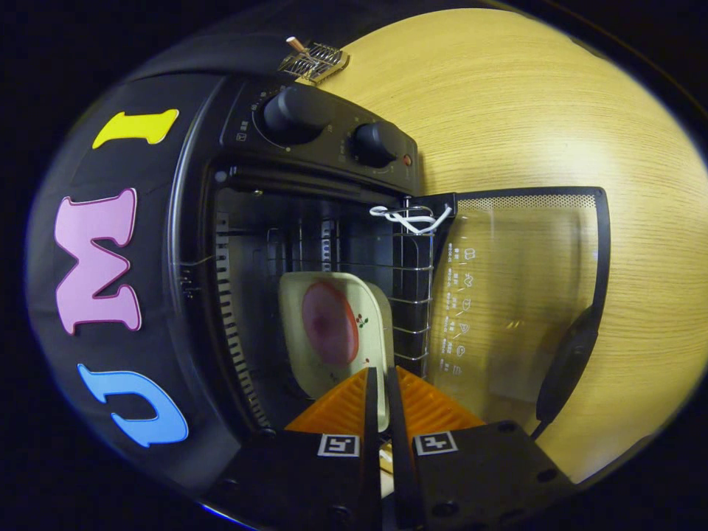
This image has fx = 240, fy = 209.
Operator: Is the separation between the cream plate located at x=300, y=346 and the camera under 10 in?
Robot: Yes.
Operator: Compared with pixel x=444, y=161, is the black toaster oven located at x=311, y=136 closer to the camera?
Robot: Yes.
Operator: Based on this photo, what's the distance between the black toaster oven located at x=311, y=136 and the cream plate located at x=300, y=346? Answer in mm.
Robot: Approximately 202 mm.
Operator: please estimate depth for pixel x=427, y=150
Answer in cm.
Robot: Approximately 20.0 cm.
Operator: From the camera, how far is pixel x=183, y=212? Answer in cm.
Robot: Approximately 7.6 cm.
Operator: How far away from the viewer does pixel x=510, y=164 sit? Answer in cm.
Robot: Approximately 14.8 cm.
